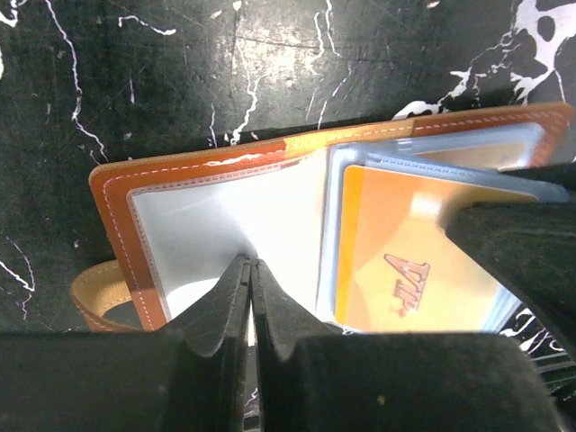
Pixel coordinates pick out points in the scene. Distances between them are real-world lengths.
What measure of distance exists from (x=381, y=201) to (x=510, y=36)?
6.2 cm

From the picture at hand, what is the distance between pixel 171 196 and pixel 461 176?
0.089 meters

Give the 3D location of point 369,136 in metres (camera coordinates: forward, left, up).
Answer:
(0.128, -0.026, 0.026)

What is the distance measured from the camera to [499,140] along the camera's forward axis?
137 mm

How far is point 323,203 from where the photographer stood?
0.140 m

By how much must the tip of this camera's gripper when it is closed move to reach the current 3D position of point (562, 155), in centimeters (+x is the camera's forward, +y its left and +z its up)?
(2.1, -12.8, 4.4)

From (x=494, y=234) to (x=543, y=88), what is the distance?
62 millimetres

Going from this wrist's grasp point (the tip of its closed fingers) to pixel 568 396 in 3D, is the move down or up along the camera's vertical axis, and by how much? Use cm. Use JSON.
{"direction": "down", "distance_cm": 15.2}

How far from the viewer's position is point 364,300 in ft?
0.534

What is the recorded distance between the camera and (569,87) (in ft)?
0.477

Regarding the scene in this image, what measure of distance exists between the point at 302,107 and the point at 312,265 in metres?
0.066

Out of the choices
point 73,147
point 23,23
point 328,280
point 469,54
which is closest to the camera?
point 23,23

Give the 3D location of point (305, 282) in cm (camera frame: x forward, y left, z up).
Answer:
(16.3, -0.7, -2.7)

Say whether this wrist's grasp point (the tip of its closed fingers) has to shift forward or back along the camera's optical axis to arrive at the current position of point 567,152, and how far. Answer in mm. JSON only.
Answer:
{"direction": "forward", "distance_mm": 21}

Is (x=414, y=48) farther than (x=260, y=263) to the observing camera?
No

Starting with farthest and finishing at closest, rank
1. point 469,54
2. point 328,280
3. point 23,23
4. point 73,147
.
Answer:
point 328,280 → point 469,54 → point 73,147 → point 23,23

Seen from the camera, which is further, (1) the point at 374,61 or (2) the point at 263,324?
(1) the point at 374,61

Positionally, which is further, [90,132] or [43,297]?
[43,297]

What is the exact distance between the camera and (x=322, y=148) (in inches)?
4.96

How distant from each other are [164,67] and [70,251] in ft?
0.228

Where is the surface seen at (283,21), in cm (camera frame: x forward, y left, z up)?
(9.9, 0.1, 5.0)

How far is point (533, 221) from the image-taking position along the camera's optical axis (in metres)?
0.104

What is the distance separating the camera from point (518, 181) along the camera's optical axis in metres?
0.118

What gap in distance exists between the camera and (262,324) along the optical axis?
0.276 ft

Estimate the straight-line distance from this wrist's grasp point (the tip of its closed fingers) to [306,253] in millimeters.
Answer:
23

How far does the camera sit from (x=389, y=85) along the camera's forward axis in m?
0.122

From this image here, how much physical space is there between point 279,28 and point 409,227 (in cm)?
7.7
